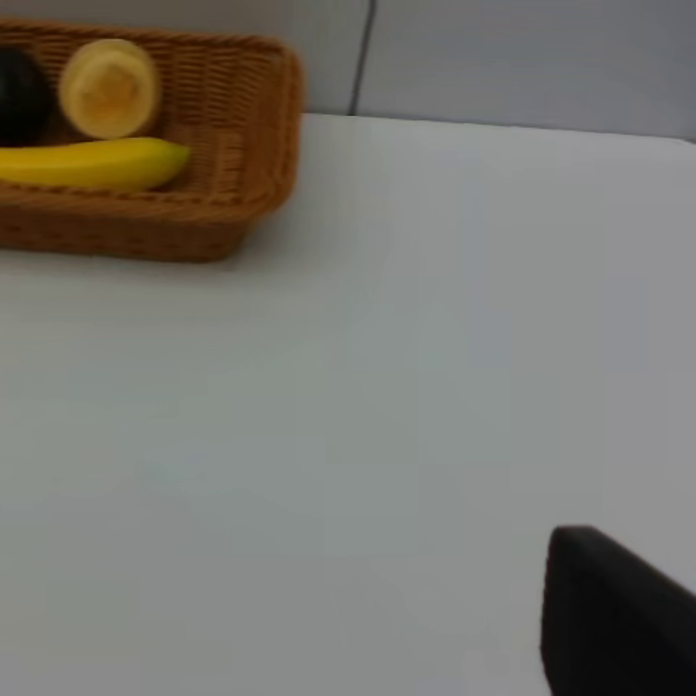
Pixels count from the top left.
the tan basket near (60, 224) horizontal side vs hand = Left.
fingertip plane to the tan basket near (60, 224) = 41.2 cm.
